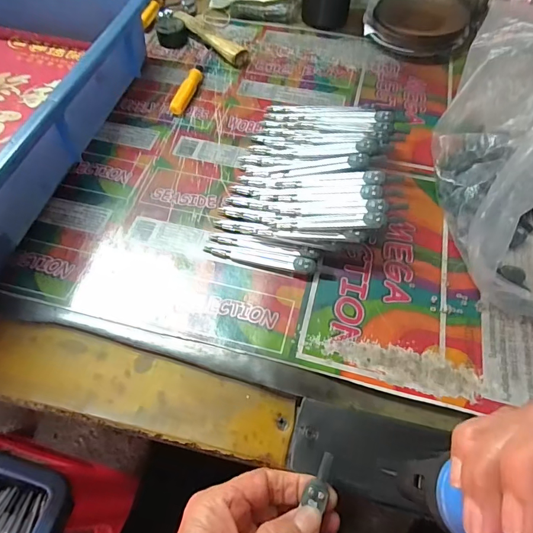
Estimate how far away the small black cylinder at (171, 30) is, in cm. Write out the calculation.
Opposite edges: (171, 15), (171, 49)
Actual size ≈ 4.4 cm
Size in pixels = 49 - 15 = 34 px
Focal length ≈ 400 px
Depth = focal length · actual size / size in pixels = 400 · 4.4 / 34 = 51.8 cm
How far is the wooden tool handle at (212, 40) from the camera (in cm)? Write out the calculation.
Opposite edges: (173, 13), (247, 62)
Actual size ≈ 11.3 cm
Size in pixels = √((247 - 173)² + (62 - 13)²) = 89 px
Depth = focal length · actual size / size in pixels = 400 · 11.3 / 89 = 50.8 cm
